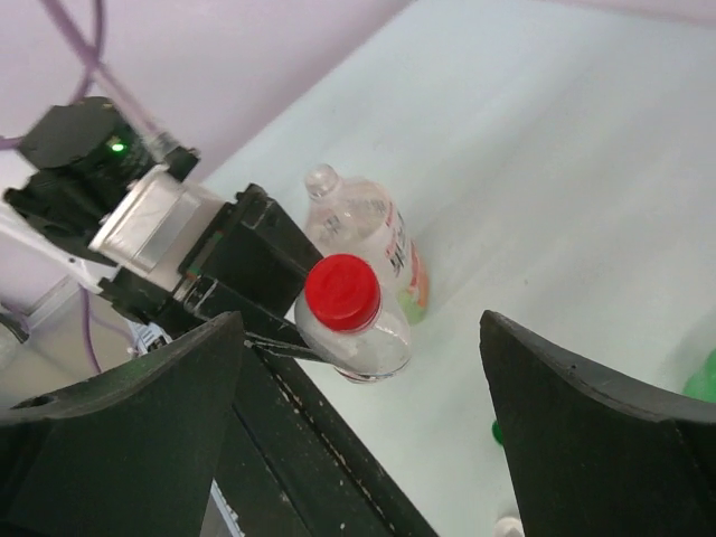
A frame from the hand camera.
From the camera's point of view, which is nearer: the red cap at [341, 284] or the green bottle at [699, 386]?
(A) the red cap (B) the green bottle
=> A
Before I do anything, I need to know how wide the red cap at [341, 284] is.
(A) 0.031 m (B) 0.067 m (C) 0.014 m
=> A
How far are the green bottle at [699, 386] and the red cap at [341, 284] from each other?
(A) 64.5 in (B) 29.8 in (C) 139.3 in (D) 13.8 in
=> D
